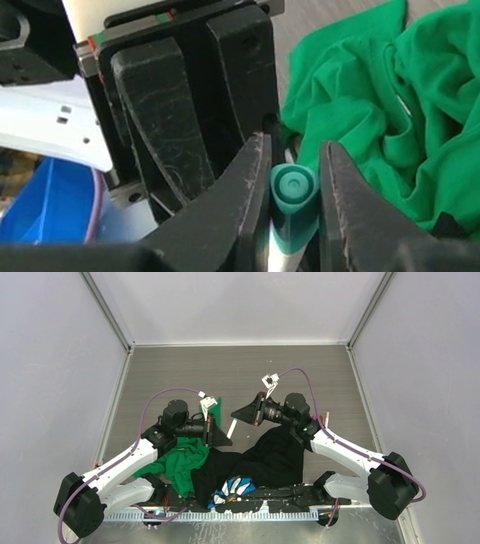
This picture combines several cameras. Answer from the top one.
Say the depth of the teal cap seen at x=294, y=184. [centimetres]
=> Roughly 12.2 cm.
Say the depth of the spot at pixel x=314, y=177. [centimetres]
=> Roughly 12.1 cm.
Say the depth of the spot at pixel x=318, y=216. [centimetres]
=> Roughly 12.4 cm.
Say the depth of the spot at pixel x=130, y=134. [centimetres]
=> Roughly 21.4 cm.
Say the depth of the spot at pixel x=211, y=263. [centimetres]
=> Roughly 6.9 cm.
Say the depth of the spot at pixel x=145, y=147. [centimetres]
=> Roughly 21.7 cm.
